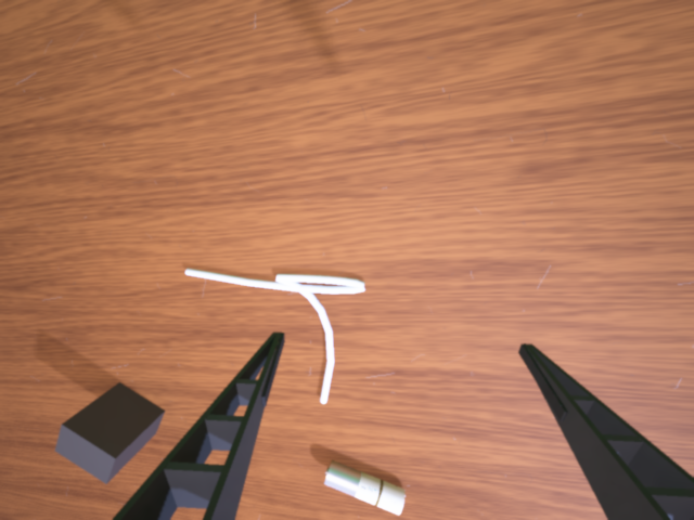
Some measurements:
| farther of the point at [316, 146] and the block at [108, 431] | the block at [108, 431] |
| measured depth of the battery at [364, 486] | 269mm |
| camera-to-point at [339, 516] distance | 305mm |
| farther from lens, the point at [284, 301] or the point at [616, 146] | the point at [284, 301] |
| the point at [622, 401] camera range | 221mm |
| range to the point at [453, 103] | 194mm |
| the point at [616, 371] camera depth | 216mm |
